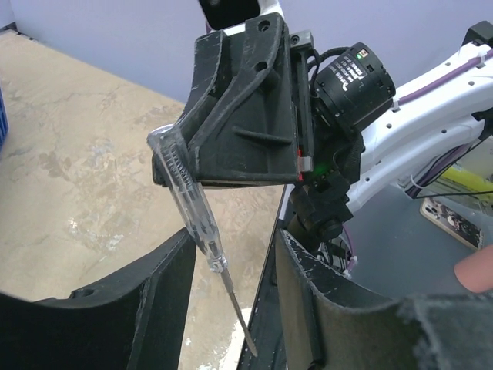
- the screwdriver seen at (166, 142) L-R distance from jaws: 2.3 cm left
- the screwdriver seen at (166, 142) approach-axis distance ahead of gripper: 0.5 cm
